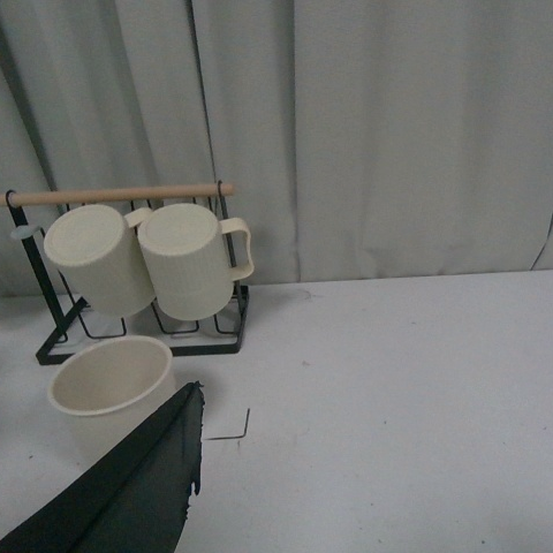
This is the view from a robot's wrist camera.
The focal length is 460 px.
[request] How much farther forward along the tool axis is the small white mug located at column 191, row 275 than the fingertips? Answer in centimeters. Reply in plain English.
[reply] To be level with the small white mug located at column 191, row 275, the gripper must still advance 30.7 cm.
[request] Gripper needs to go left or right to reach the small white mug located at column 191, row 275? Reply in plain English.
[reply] The lateral correction needed for the small white mug located at column 191, row 275 is to the left.
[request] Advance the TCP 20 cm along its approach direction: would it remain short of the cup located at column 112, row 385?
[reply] Yes.
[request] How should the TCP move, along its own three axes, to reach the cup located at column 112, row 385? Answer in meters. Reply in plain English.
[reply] Measured from the fingertips in the end effector's frame, the cup located at column 112, row 385 lies 0.212 m left, 0.221 m down and 0.237 m forward.
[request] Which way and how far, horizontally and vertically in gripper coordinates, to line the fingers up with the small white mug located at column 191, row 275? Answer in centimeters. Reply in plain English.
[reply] To center the small white mug located at column 191, row 275 on the tool axis, the gripper moves 14.6 cm left and 14.5 cm down.
